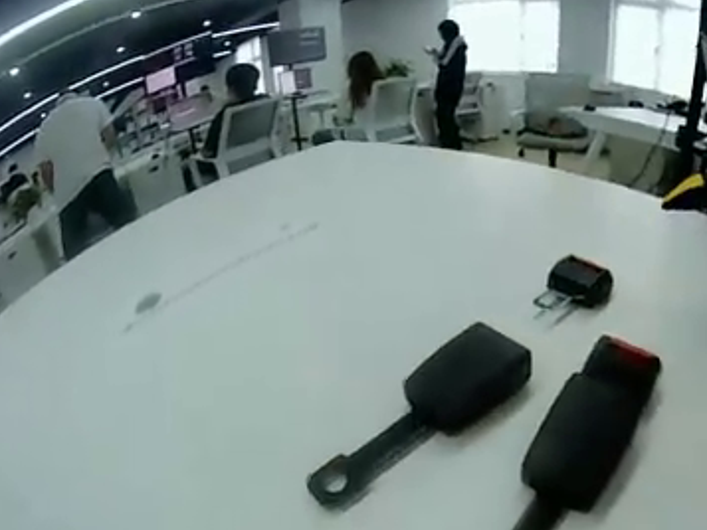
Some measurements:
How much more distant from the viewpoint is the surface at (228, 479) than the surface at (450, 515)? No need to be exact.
4 cm
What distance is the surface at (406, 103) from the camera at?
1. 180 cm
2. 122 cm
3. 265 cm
3. 265 cm
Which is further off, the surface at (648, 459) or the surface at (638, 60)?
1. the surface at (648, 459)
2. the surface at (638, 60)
2. the surface at (638, 60)
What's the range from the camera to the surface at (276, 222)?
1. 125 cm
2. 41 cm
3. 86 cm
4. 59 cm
4. 59 cm
